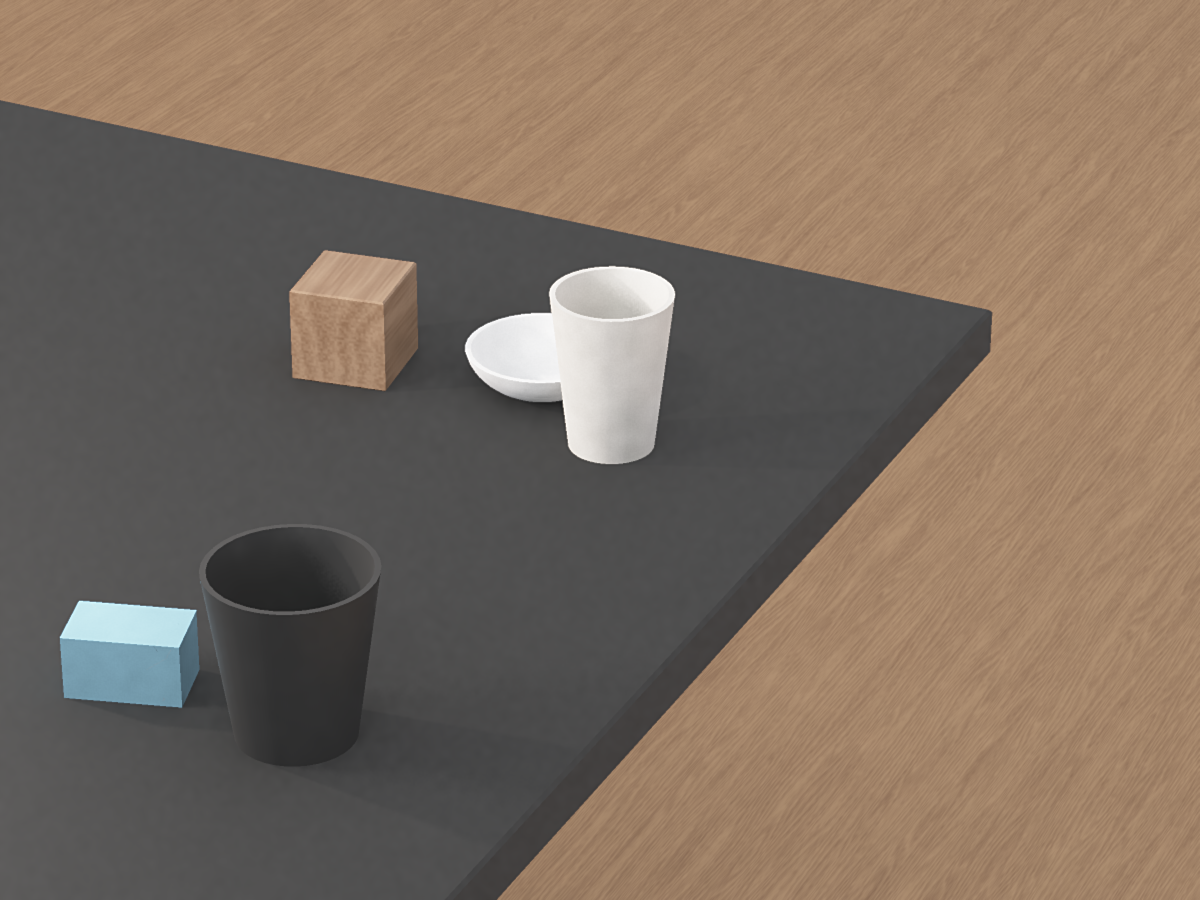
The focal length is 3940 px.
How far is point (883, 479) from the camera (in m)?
3.676
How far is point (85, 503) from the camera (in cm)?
208.0
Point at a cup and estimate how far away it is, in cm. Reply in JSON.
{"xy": [292, 637], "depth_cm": 181.0}
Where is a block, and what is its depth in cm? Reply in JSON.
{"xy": [130, 654], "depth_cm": 189.2}
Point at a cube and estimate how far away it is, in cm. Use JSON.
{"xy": [354, 320], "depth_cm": 217.7}
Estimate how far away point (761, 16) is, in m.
4.683
